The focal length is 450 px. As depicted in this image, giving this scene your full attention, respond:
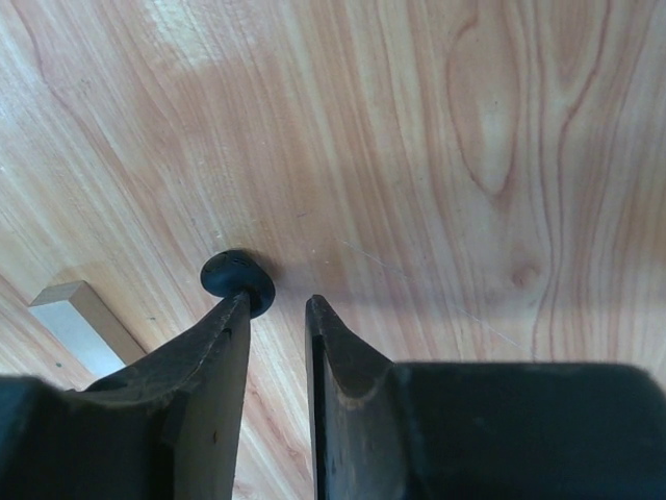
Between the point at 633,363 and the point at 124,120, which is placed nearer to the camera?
the point at 124,120

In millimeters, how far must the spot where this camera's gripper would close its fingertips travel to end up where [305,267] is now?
15

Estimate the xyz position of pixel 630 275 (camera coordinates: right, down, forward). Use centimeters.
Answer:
(8.3, 0.7, 13.3)

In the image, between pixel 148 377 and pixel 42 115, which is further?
pixel 42 115

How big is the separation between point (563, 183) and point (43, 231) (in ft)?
0.563

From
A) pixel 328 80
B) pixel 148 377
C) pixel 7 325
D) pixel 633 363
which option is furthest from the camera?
pixel 7 325

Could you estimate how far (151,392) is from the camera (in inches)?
2.71

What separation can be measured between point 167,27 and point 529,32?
0.083 meters

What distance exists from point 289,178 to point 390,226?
33 mm

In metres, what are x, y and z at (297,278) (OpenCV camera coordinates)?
(-0.013, 0.010, 0.153)

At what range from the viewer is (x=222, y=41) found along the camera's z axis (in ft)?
0.348

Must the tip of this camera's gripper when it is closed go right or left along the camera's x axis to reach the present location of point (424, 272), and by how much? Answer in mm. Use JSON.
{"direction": "right", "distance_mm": 48}

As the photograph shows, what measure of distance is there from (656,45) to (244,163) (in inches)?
3.85

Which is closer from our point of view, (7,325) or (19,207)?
(19,207)

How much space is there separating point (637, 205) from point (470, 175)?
0.042 meters

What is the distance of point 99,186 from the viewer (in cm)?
14.0

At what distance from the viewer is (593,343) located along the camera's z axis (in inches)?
5.99

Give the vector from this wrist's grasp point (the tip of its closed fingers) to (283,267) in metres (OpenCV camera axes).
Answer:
(0.002, -0.011, 0.003)

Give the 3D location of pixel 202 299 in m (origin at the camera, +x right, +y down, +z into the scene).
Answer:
(-0.050, 0.019, 0.168)

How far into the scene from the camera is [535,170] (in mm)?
117

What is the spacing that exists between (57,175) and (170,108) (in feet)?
0.171

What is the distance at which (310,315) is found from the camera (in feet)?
0.412

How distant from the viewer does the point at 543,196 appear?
12.1 centimetres

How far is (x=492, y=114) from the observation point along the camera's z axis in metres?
0.109

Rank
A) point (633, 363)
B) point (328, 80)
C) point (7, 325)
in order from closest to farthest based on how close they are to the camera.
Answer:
1. point (328, 80)
2. point (633, 363)
3. point (7, 325)

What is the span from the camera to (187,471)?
0.069 m

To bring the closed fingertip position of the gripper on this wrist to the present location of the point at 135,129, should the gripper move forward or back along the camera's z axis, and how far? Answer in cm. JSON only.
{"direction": "back", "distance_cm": 2.3}
